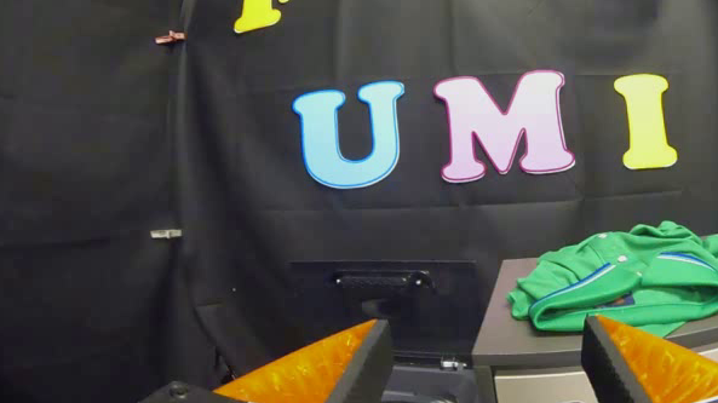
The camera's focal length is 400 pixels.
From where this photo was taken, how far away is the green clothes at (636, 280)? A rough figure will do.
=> Approx. 12in
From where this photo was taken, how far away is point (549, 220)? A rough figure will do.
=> Approx. 37in
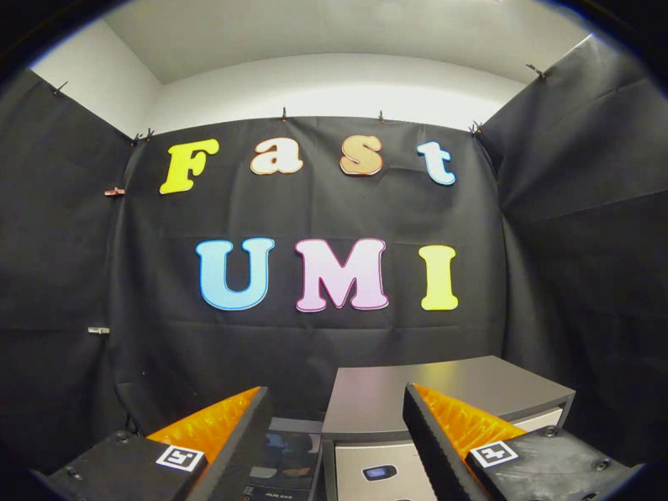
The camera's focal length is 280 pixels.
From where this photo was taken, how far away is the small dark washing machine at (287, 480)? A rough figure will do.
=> Approx. 14in
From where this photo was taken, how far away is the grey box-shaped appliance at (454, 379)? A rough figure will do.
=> Approx. 17in
